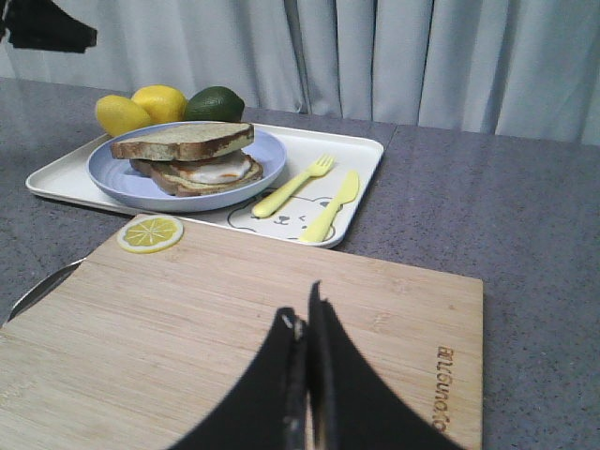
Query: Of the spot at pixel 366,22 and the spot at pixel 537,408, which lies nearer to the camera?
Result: The spot at pixel 537,408.
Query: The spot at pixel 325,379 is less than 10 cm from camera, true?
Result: Yep.
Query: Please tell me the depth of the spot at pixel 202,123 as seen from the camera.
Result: 56.0 cm.
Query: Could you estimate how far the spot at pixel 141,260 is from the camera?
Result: 40.3 cm.
